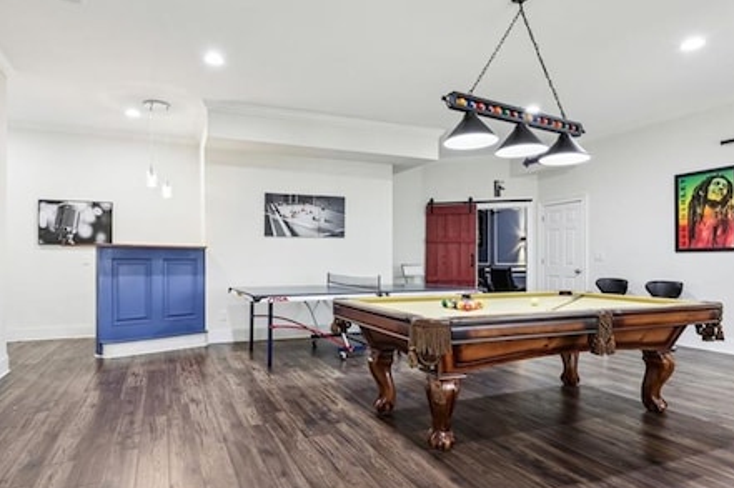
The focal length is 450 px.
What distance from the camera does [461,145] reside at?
126 inches

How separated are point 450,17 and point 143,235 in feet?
17.1

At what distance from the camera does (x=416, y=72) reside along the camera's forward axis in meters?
4.64

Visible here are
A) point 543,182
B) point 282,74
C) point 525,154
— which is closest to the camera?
point 525,154

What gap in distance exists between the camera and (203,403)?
3263 mm

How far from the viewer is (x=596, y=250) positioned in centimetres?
713

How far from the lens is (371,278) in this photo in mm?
6613

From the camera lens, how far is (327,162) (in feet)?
21.6

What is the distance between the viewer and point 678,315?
3184 millimetres

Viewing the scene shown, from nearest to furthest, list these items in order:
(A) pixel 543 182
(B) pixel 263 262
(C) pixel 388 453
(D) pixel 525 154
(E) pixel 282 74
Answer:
(C) pixel 388 453
(D) pixel 525 154
(E) pixel 282 74
(B) pixel 263 262
(A) pixel 543 182

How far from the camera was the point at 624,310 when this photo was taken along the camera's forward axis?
2.99m

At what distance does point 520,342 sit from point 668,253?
183 inches

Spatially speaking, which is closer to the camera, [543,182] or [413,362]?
[413,362]

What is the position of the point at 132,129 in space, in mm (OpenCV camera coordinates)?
(-3326, -1599, 6152)

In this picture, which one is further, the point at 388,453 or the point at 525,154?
the point at 525,154

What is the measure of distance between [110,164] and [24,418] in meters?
4.49

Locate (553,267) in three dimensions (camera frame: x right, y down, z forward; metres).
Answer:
(3.12, 0.43, 7.83)

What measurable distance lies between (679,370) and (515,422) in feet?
8.65

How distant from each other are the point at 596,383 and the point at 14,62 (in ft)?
20.1

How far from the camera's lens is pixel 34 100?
16.4 feet

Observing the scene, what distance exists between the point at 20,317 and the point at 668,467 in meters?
7.13

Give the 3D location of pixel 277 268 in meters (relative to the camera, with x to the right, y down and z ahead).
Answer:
(-1.30, 0.37, 6.20)

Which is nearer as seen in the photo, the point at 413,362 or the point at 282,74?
the point at 413,362
